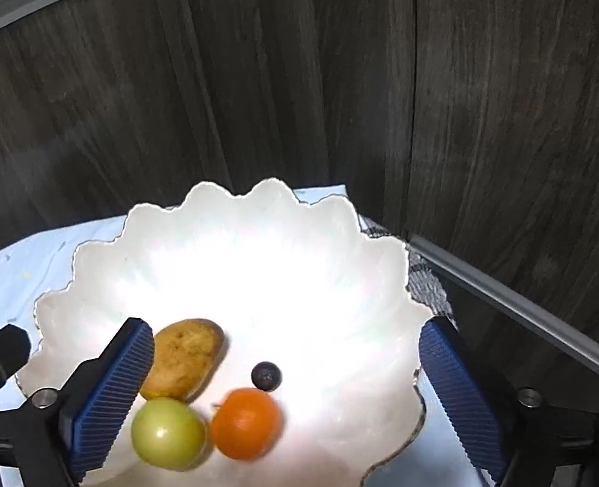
- How big is the depth gap between the surface at [464, 475] and the surface at [438, 349] in inches? Digits only.
= 3.4
- Would the surface at [255, 65] be farther from the viewpoint than the surface at [587, 266]?
= Yes.
- In this picture, how far from the camera is the surface at [32, 190] in inches? Digits only.
= 17.1
- Range to the surface at [260, 272] in inches? Digits only.
= 12.3
